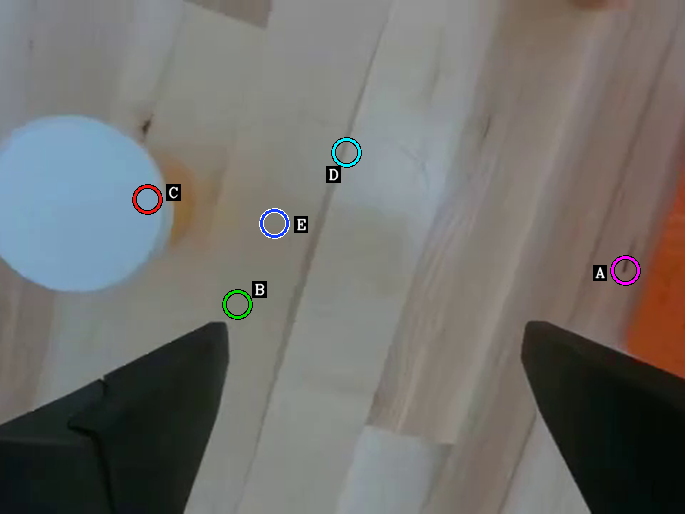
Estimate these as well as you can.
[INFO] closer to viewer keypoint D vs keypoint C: keypoint C
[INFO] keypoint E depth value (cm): 18.8
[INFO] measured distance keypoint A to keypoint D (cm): 13.8
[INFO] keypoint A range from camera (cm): 21.1
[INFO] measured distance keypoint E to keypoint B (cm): 3.7
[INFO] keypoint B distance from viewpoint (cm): 19.0
